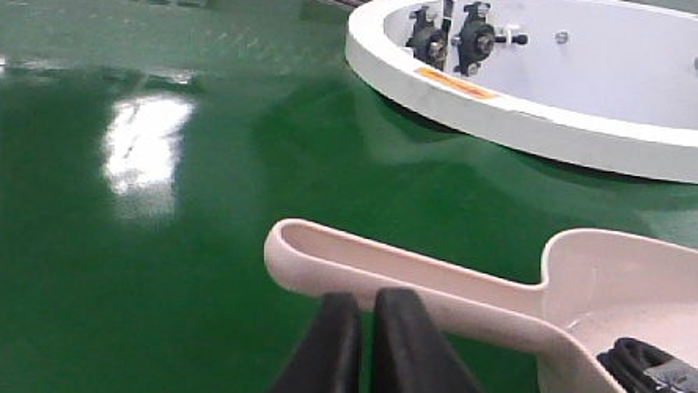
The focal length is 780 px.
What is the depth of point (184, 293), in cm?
41.1
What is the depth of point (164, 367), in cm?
35.6
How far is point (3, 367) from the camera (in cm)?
34.5
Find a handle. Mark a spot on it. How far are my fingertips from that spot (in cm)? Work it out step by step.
Where the fingertips would meet: at (369, 340), depth ≈ 12.0 cm
Handle: at (313, 260), depth ≈ 28.0 cm
Forward = object depth − fingertip depth = 28.0 − 12.0 = 16.0 cm
Right of the fingertips ≈ -2.0 cm
Down from the fingertips ≈ 1.1 cm
Total distance = √(forward² + right² + down²) = √(16.0² + (-2.0)² + 1.1²) = 16.2 cm
